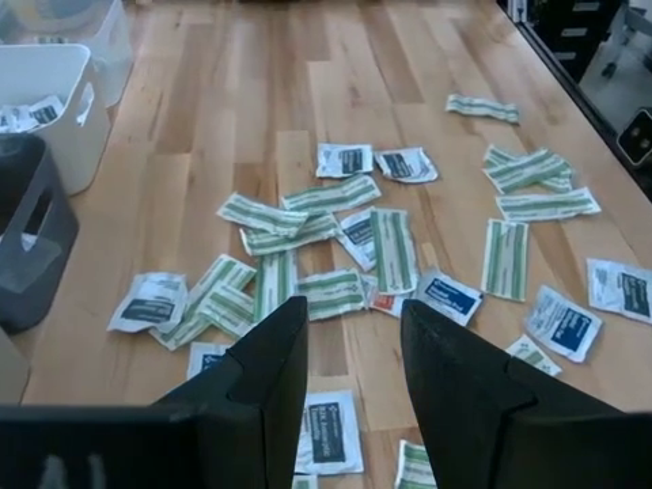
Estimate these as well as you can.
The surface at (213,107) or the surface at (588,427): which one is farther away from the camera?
The surface at (213,107) sits farther back.
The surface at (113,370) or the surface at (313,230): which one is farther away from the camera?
The surface at (313,230) sits farther back.
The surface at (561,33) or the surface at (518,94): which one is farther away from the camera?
The surface at (561,33) sits farther back.
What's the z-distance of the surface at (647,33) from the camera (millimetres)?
Estimated at 2457 mm.
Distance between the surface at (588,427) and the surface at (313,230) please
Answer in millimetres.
About 343 mm apart.
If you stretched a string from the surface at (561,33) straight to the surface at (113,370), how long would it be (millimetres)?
Best guess: 873 mm.
